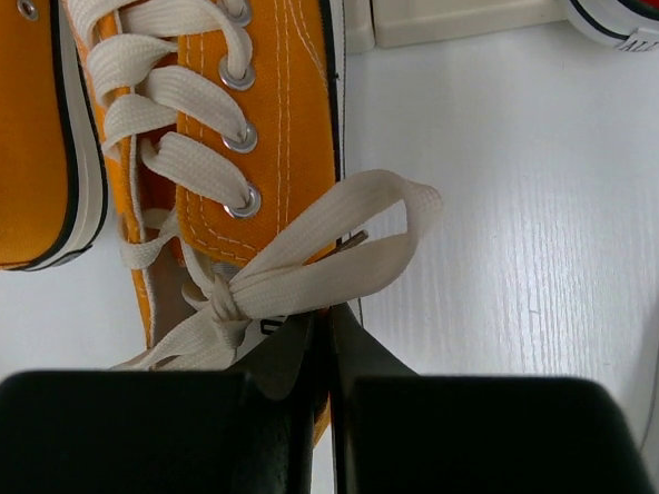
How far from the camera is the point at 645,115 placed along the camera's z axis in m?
0.193

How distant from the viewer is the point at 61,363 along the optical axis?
25.5 cm

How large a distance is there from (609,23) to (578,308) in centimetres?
12.3

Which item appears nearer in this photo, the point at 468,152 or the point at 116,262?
the point at 468,152

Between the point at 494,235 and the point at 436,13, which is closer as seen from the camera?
the point at 436,13

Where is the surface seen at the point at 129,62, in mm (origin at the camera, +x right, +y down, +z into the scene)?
(-55, -51, 120)

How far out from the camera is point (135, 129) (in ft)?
0.398

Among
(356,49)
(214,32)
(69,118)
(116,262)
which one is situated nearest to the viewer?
(214,32)

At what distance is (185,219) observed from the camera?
0.122 m

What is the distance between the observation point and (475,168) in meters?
0.207

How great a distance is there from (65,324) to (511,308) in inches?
9.70

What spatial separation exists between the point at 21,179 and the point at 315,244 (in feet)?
0.388

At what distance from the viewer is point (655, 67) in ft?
0.625

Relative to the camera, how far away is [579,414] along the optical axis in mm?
32

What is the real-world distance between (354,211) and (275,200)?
0.026 m

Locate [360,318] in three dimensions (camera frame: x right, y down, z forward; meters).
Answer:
(0.016, 0.037, 0.223)

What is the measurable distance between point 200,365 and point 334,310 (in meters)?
0.043

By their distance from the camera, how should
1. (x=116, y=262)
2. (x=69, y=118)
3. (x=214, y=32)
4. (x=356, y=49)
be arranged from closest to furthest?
(x=214, y=32) < (x=69, y=118) < (x=356, y=49) < (x=116, y=262)

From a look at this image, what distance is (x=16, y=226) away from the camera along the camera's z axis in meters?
0.157

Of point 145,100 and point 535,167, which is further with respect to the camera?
point 535,167

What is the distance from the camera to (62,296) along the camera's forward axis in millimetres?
250

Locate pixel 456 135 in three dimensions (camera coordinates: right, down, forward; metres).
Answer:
(0.061, -0.053, 0.207)

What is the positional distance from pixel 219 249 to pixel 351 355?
5.3 cm
